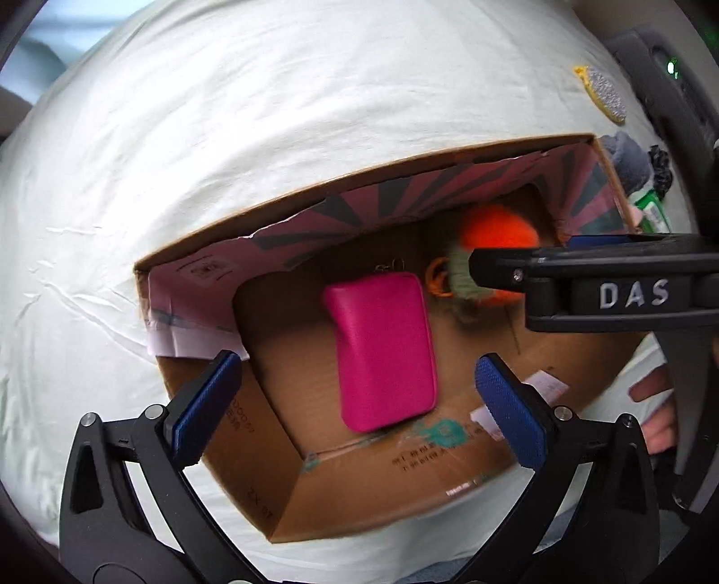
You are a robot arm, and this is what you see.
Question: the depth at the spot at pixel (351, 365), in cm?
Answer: 15.6 cm.

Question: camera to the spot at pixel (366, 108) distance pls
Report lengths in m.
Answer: 0.212 m.

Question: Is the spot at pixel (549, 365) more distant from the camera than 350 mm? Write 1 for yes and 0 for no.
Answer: 0

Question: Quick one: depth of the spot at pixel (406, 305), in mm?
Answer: 165 mm.

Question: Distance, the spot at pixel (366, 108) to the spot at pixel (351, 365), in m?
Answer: 0.208 m.

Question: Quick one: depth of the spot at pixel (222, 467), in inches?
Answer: 4.2 in.

